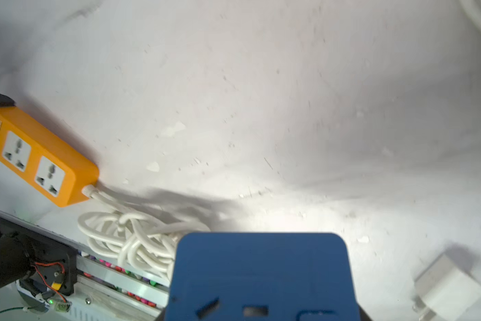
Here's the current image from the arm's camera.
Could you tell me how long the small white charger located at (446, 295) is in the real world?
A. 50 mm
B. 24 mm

A.

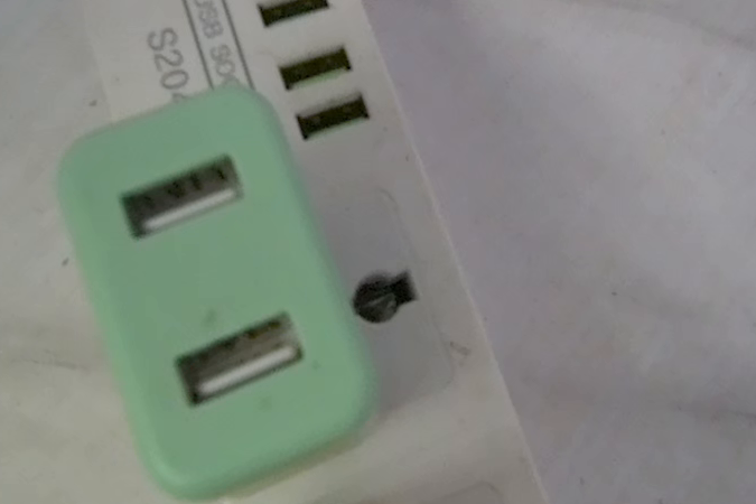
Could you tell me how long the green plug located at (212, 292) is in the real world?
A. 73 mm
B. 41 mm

B.

